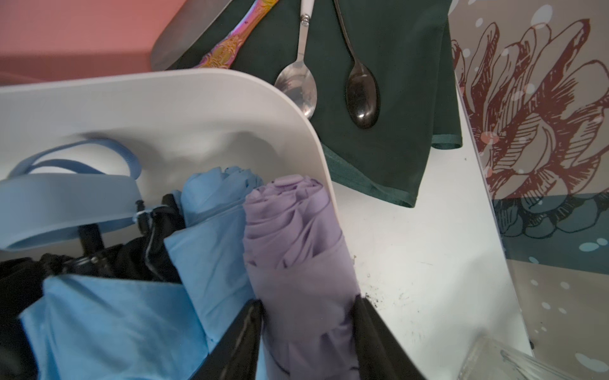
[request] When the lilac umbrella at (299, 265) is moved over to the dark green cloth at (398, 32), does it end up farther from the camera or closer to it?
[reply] farther
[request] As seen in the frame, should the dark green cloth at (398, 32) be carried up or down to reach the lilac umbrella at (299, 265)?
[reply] down
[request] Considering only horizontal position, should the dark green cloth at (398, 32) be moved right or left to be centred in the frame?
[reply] left
